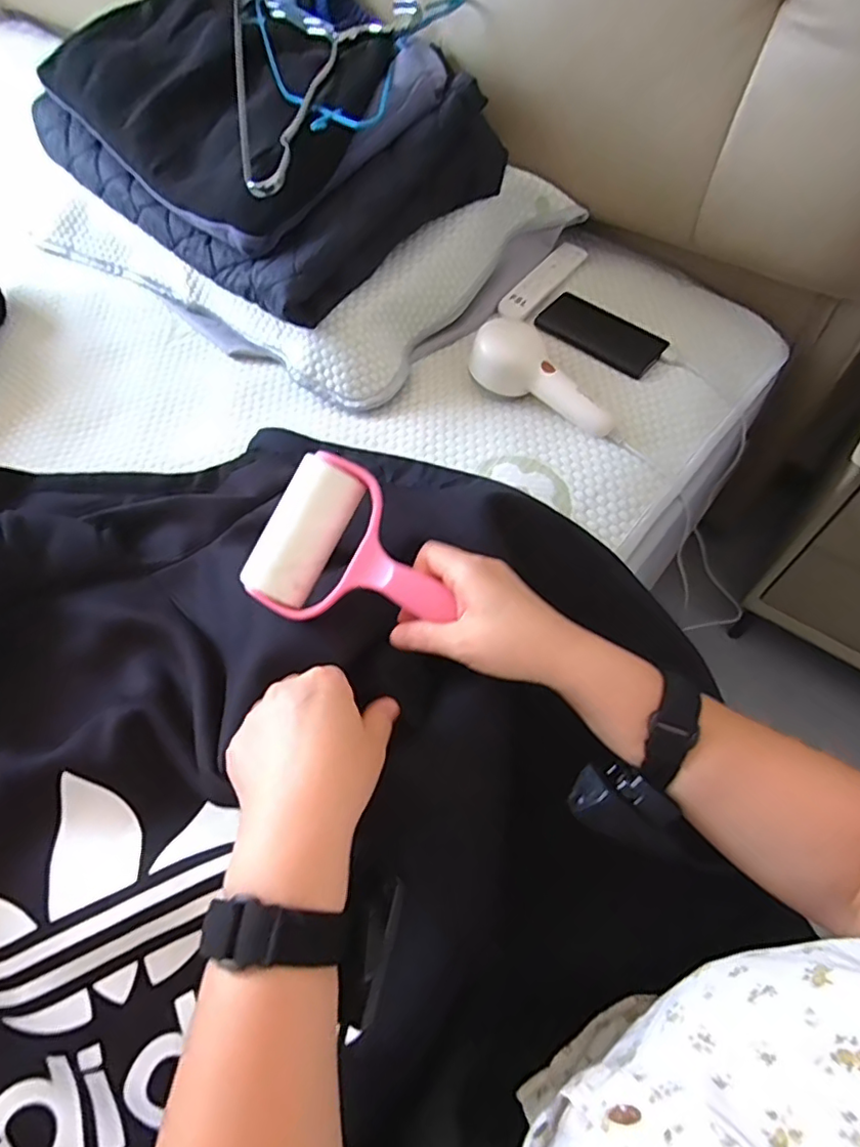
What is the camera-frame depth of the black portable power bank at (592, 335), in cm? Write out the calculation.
Opposite edges: (545, 308), (656, 362)
Actual span across the line of sight: about 14.6 cm
Span in pixels = sqrt((656 - 545)^2 + (362 - 308)^2) = 123 px
Focal length: about 600 px
Depth = focal length * actual span / span in pixels = 600 * 14.6 / 123 = 71.2 cm
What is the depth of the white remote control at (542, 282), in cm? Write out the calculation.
Opposite edges: (506, 317), (582, 247)
Actual span across the line of sight: about 12.9 cm
Span in pixels = sqrt((582 - 506)^2 + (317 - 247)^2) = 103 px
Depth = focal length * actual span / span in pixels = 600 * 12.9 / 103 = 75.1 cm
